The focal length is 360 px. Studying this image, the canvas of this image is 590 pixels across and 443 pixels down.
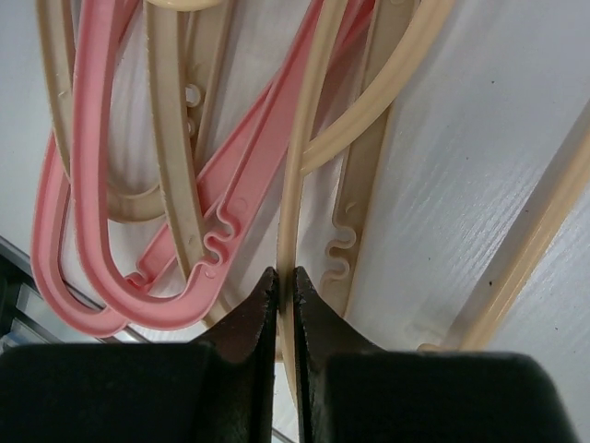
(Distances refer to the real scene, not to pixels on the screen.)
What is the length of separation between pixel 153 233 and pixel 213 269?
51 millimetres

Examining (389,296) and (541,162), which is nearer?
(541,162)

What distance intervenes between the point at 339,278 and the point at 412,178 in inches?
2.10

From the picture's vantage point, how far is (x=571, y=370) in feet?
0.485

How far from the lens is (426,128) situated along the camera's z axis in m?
0.146

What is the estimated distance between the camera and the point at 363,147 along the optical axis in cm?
14.4

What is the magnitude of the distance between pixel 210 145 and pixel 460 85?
0.111 metres

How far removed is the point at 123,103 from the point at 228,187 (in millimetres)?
86

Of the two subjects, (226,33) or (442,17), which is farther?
(226,33)

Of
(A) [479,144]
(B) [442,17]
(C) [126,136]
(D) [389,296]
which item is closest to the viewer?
(B) [442,17]

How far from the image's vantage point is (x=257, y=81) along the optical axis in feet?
0.533

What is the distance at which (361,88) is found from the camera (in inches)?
5.33

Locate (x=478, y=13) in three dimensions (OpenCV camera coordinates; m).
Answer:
(0.068, -0.078, 0.132)

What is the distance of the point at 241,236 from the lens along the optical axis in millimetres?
153

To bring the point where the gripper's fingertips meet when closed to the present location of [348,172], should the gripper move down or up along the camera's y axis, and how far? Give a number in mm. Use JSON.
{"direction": "up", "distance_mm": 41}

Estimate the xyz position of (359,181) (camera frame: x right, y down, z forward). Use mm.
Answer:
(26, -18, 148)

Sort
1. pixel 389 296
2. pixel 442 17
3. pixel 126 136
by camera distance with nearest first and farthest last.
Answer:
pixel 442 17 → pixel 389 296 → pixel 126 136

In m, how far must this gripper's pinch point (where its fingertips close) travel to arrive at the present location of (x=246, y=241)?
0.039

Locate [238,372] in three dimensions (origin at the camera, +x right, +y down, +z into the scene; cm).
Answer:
(-0.7, 1.8, 4.3)

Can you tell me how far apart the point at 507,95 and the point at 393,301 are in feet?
0.314

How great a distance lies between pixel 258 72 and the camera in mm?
161

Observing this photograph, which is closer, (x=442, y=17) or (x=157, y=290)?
(x=442, y=17)

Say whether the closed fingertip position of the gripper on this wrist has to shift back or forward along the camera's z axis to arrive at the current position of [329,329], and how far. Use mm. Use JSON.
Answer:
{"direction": "back", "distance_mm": 65}

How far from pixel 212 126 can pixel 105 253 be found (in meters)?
0.083

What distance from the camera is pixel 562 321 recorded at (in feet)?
0.476

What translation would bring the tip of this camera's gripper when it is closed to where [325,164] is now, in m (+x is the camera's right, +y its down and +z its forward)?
(0.017, -0.047, 0.011)

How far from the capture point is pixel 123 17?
15.7 centimetres
